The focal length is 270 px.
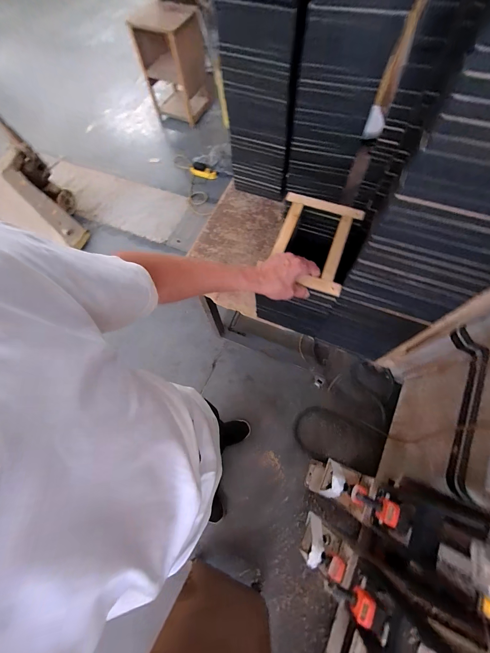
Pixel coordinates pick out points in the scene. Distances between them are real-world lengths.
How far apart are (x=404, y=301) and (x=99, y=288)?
1.611 feet

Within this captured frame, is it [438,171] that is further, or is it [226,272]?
[226,272]

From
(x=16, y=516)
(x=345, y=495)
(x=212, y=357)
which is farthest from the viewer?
(x=212, y=357)

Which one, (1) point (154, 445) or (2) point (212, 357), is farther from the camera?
(2) point (212, 357)

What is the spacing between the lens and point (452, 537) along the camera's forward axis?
74.0 cm

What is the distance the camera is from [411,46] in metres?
0.555

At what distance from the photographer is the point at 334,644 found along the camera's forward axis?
105.8 cm

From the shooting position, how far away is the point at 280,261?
1.689 feet

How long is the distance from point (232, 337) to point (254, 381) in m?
0.274

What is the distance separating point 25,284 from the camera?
208 millimetres

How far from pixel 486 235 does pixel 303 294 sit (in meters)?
0.300

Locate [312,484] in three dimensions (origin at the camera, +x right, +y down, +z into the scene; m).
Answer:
(0.304, 0.713, 1.237)

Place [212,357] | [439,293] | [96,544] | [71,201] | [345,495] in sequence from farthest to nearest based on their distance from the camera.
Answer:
1. [71,201]
2. [212,357]
3. [345,495]
4. [439,293]
5. [96,544]

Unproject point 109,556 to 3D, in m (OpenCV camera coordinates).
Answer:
(-0.110, 0.186, 0.222)

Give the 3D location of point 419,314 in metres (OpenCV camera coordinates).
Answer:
(0.330, -0.022, 0.517)

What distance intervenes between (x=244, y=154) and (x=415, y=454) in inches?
52.33

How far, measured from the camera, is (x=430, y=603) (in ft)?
2.354

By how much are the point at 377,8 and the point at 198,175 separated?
7.125 ft

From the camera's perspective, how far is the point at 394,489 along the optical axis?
2.730 ft

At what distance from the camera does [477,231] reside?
1.045 ft

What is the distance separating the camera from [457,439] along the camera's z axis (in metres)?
0.831

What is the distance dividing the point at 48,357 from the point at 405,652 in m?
0.875
